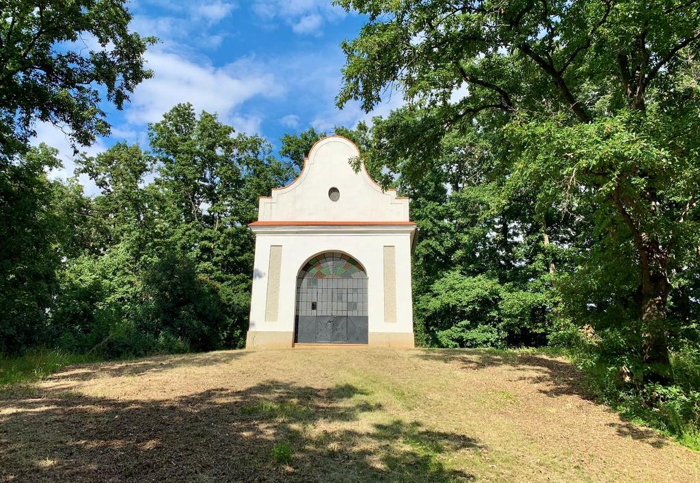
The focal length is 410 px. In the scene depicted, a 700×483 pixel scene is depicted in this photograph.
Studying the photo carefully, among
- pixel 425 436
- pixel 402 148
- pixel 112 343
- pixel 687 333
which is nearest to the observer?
pixel 425 436

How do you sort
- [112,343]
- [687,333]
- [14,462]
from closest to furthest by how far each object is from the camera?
[14,462], [687,333], [112,343]

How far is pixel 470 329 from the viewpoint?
75.5ft

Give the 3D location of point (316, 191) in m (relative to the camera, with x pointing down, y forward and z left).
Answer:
(-2.31, 18.69, 1.56)

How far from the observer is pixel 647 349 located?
22.5 ft

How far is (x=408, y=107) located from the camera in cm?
991

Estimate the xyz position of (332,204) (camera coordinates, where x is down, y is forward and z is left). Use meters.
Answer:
(-1.67, 18.50, 0.79)

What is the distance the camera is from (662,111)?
24.2 feet

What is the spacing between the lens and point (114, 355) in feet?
45.1

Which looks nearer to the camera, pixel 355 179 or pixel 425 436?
pixel 425 436

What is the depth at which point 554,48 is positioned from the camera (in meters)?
8.52

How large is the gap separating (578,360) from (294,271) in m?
11.8

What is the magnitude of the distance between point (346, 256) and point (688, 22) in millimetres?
13197

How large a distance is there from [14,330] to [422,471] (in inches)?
556

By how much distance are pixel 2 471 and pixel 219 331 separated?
18.3 meters

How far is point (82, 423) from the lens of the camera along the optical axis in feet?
16.9

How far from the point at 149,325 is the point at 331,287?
7778 mm

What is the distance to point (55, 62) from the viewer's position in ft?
39.9

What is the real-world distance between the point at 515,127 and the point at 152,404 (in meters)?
7.33

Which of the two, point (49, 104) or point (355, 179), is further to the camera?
point (355, 179)

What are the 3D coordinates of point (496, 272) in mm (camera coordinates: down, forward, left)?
(1771, 23094, -8348)

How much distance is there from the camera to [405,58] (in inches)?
349

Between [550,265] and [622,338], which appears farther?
[550,265]
